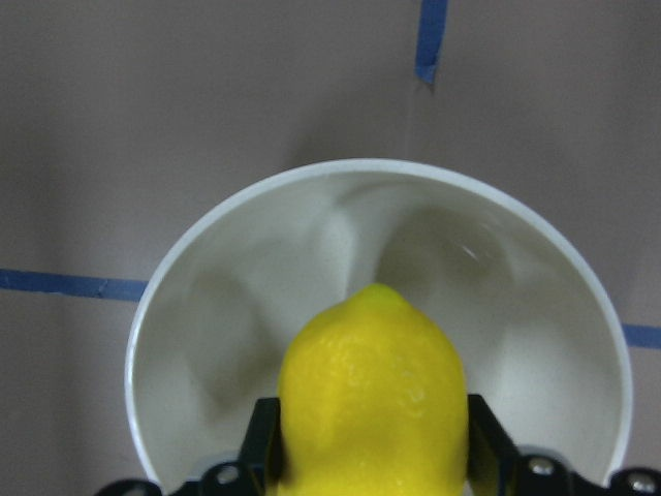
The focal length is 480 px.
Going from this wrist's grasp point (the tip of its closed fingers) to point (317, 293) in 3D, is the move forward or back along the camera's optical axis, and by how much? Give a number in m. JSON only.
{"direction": "forward", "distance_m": 0.043}

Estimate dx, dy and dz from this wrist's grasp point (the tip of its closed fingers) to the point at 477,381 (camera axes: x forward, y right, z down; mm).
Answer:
(40, 48, -3)

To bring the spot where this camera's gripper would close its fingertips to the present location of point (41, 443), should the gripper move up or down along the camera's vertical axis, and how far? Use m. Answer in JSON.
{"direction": "down", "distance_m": 0.040}

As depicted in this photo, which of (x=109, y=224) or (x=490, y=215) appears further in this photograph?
(x=109, y=224)

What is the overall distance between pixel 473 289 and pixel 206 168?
12.2 cm

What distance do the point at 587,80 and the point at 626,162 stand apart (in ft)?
0.116

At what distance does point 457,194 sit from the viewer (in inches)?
7.03

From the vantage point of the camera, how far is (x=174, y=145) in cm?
19.9

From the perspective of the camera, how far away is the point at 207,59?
0.624ft

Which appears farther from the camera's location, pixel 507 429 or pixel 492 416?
pixel 507 429

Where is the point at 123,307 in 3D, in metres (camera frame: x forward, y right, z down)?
(0.218, -0.097, 0.029)

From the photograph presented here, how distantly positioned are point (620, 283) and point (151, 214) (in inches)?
7.81

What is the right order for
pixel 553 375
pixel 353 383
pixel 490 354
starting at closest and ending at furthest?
pixel 353 383, pixel 553 375, pixel 490 354

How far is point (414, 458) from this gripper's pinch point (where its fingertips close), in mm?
41

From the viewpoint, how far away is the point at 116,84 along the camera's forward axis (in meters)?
0.196

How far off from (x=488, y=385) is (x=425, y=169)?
10.9cm

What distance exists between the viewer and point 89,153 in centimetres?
20.3

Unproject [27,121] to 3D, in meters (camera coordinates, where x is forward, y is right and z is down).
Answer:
(0.203, -0.132, -0.053)

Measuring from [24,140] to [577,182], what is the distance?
0.231 meters

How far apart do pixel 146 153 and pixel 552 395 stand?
18.5 cm

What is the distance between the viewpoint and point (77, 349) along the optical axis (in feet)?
0.737

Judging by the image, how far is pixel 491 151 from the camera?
0.187 meters

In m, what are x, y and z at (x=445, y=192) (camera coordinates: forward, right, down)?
(0.180, 0.041, -0.020)

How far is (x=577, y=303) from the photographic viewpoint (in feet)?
0.497

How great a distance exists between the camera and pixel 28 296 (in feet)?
0.725

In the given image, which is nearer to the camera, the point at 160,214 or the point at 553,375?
the point at 553,375

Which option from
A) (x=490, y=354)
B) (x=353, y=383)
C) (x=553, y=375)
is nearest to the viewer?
(x=353, y=383)
